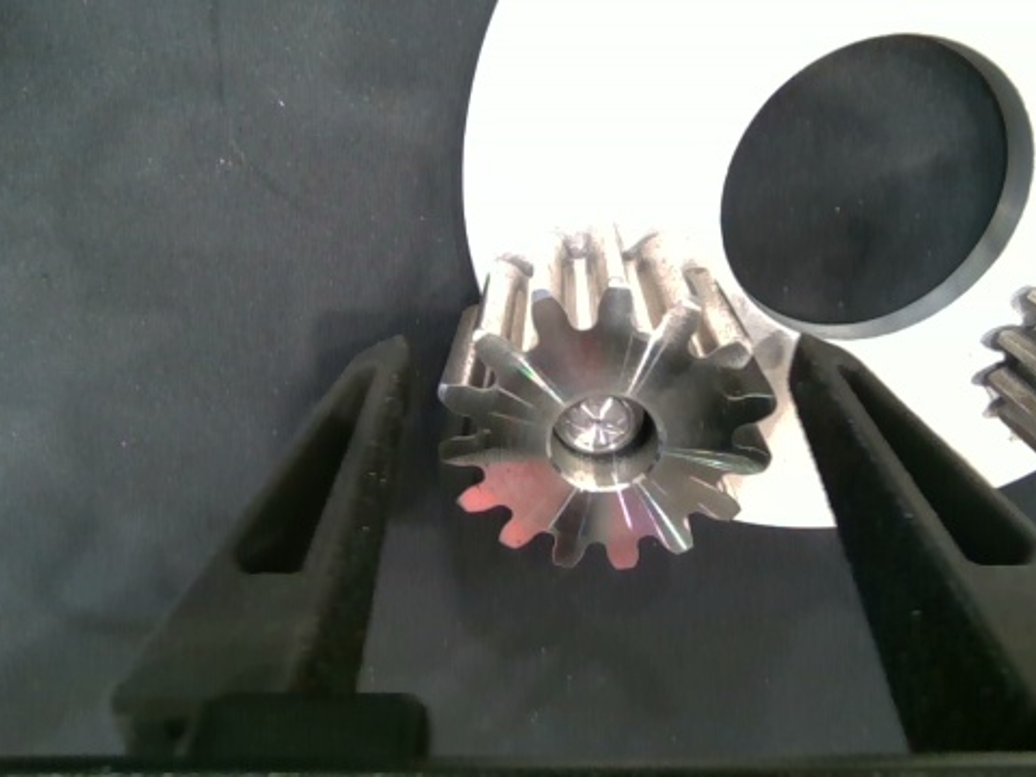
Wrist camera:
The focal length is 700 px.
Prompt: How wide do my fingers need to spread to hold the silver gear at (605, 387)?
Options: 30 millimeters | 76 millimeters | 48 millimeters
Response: 48 millimeters

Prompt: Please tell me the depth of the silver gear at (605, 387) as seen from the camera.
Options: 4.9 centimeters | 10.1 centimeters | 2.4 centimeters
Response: 10.1 centimeters

